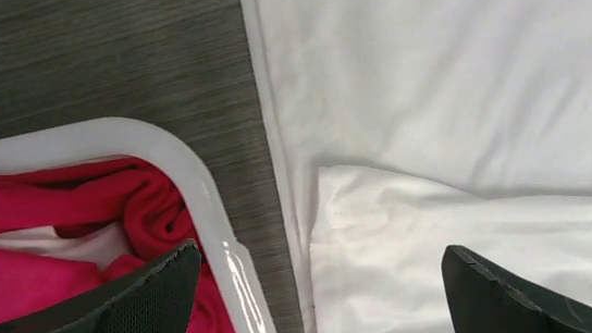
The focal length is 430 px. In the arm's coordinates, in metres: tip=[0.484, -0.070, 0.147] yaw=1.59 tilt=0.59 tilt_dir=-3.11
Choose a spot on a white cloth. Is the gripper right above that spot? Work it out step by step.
White cloth: at (481, 63)
Where the gripper would land: (327, 173)
Offset right in the image ≈ 0.089 m
Offset up in the image ≈ 0.063 m
Image right, in the arm's axes = (cos(yaw), sin(yaw)) = (cos(1.59), sin(1.59)) = (-0.019, 1.000)
Image up, in the arm's axes = (-sin(yaw), cos(yaw)) = (-1.000, -0.019)
Move = offset right · image right + offset up · image up = 0.089 · (-0.019, 1.000) + 0.063 · (-1.000, -0.019) = (-0.065, 0.088) m
Target = tip + move = (0.484, -0.070) + (-0.065, 0.088) = (0.419, 0.018) m
Distance to move = √((-0.065)² + 0.088²) = 0.109 m
Lined up (within 0.02 m)? 0.109 ≥ 0.02, so no
